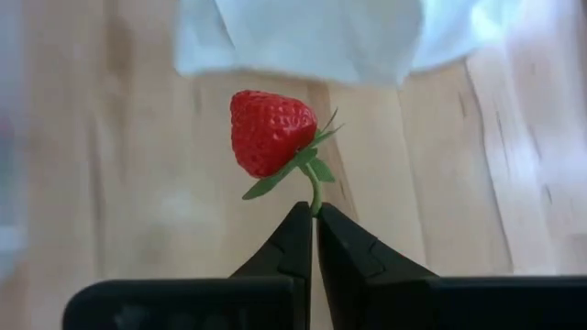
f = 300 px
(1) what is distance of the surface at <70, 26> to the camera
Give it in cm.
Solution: ~15.9 cm
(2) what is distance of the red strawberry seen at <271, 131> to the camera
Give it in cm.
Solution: ~10.5 cm
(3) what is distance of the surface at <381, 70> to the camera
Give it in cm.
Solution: ~14.4 cm
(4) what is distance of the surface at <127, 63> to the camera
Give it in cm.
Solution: ~16.1 cm
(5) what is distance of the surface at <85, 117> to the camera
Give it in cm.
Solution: ~15.4 cm
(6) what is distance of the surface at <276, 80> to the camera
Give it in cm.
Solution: ~17.1 cm
